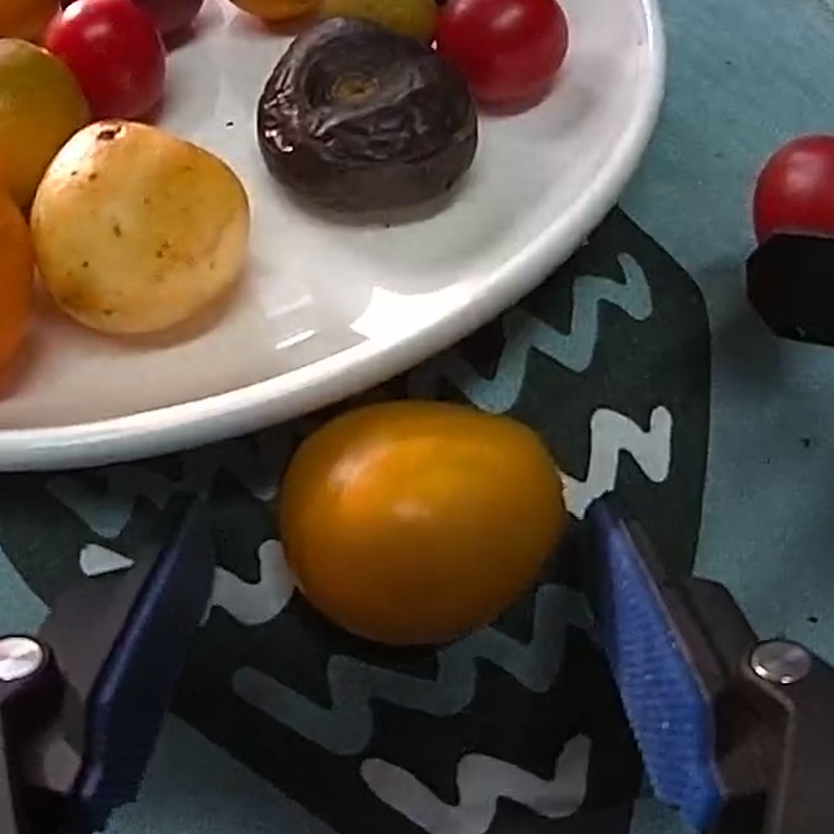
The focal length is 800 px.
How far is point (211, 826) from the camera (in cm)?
10.0
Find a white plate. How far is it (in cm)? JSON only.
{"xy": [332, 311], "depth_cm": 14.9}
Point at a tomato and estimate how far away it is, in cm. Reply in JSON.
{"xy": [824, 181], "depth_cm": 11.6}
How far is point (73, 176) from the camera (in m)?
0.124
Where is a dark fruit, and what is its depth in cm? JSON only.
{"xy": [368, 122], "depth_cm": 15.1}
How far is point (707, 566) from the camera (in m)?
0.130
